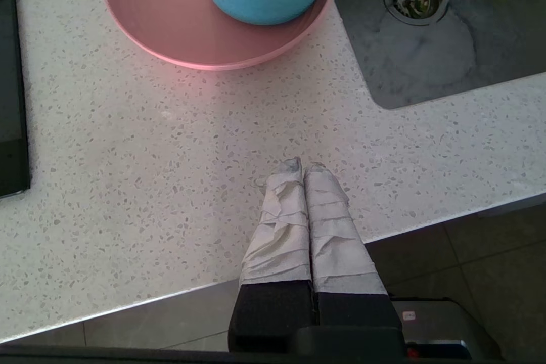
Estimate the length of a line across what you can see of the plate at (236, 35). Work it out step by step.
Physical size ≈ 14.7 cm
Edges: (126, 35), (306, 35)
Size in the image = 306 − 126 = 180 px
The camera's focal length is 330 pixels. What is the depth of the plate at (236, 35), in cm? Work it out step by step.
Depth = focal length × physical size ÷ size in the image = 330 × 14.7 ÷ 180 = 26.9 cm
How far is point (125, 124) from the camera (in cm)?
27.8
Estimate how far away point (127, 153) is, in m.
0.270
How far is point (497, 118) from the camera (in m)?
0.271
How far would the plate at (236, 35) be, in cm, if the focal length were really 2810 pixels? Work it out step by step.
Depth = focal length × physical size ÷ size in the image = 2810 × 14.7 ÷ 180 = 229.5 cm
